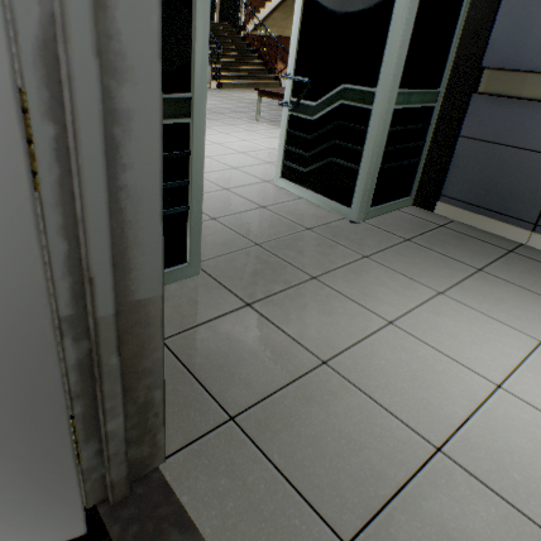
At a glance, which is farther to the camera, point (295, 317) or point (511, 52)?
point (511, 52)

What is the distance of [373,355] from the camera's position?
73.3 inches

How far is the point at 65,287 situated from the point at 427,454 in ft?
4.23

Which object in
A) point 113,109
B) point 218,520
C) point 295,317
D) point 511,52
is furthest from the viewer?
point 511,52

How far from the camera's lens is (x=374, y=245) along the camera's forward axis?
288 centimetres

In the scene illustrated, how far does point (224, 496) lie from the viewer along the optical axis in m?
1.22

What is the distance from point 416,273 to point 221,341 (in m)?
1.38

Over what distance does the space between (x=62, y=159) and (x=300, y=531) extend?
1132 mm

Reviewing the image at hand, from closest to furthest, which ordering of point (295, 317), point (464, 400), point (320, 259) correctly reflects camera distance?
point (464, 400) → point (295, 317) → point (320, 259)

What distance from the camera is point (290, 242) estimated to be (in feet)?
9.12

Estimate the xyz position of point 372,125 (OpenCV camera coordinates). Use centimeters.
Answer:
(70, -102, 286)

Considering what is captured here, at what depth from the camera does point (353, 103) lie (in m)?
2.93

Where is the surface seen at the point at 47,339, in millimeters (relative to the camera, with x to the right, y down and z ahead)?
(-426, 131, 739)

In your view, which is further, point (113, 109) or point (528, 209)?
point (528, 209)

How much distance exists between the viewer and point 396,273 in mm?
2558

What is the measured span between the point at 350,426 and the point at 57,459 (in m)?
0.98

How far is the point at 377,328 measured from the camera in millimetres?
2047

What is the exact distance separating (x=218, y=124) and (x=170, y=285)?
190 inches

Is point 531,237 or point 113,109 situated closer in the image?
point 113,109

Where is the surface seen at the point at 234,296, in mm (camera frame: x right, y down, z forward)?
(-199, 131, 2127)

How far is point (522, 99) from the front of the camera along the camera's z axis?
2.89 metres

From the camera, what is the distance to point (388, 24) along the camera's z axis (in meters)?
2.60

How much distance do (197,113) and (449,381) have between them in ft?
5.22
